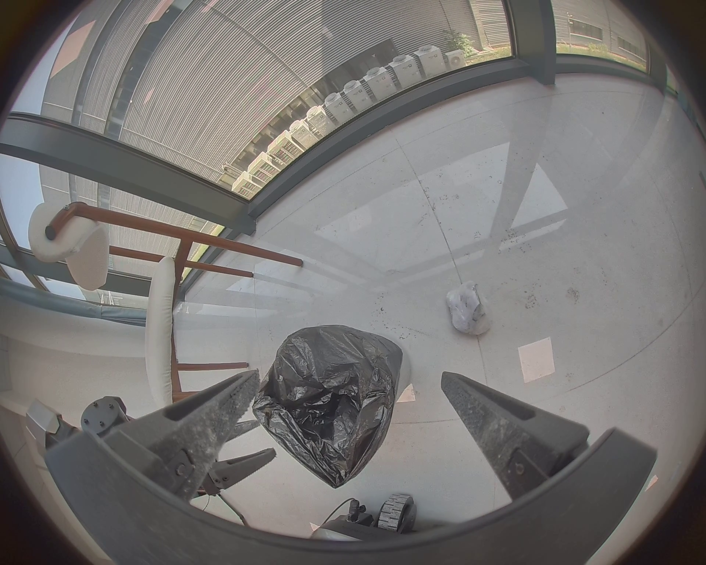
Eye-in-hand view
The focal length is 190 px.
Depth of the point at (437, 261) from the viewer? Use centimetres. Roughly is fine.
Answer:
45 centimetres
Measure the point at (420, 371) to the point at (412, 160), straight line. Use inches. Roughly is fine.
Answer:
24 inches
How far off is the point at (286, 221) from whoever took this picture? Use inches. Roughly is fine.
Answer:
31 inches
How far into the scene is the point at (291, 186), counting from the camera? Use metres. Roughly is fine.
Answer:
0.79 metres
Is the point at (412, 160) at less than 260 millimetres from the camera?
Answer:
no
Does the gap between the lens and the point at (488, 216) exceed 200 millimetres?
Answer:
yes
